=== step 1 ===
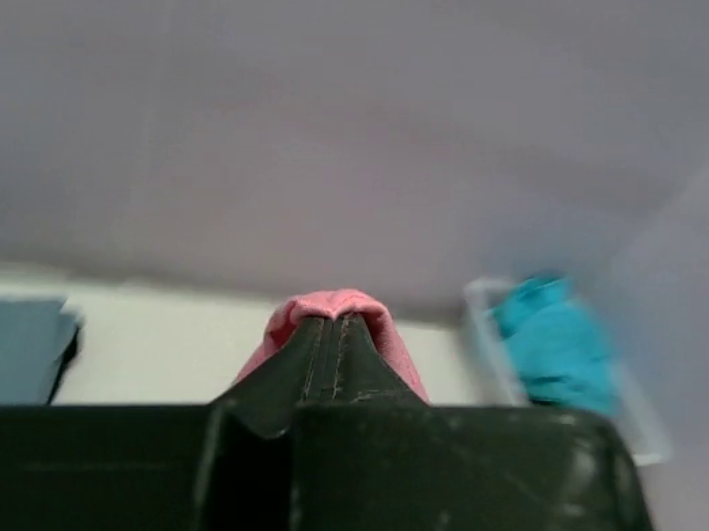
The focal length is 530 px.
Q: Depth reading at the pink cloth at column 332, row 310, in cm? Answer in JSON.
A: {"value_cm": 13.7}
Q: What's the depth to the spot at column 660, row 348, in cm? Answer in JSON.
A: {"value_cm": 86.5}
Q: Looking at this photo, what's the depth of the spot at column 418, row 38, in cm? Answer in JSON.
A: {"value_cm": 61.0}
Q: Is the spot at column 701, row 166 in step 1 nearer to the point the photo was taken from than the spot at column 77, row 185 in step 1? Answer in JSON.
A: {"value": false}
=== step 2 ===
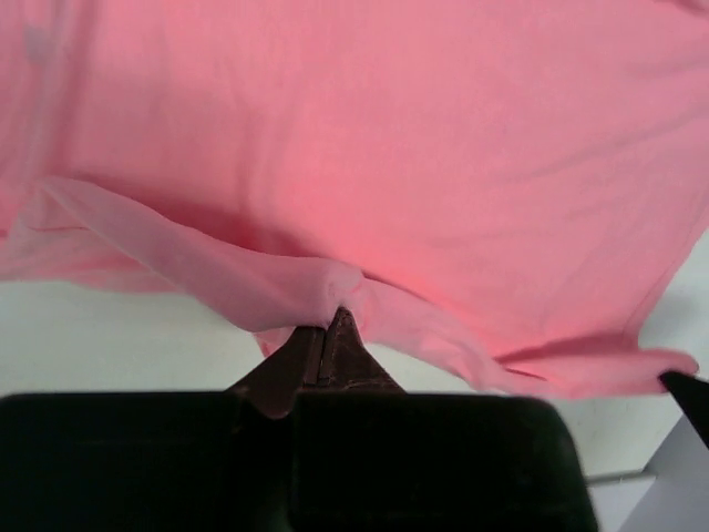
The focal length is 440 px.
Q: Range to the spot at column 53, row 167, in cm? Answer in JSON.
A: {"value_cm": 22.6}
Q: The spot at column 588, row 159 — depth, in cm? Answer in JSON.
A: {"value_cm": 35.3}
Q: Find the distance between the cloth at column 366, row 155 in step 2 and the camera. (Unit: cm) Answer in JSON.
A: {"value_cm": 28.4}
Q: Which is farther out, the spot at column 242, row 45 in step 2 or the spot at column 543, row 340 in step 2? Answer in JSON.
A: {"value": "spot at column 543, row 340 in step 2"}
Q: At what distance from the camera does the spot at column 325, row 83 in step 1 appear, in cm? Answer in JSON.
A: {"value_cm": 63.0}
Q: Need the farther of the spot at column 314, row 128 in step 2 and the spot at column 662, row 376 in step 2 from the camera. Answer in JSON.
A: {"value": "spot at column 662, row 376 in step 2"}
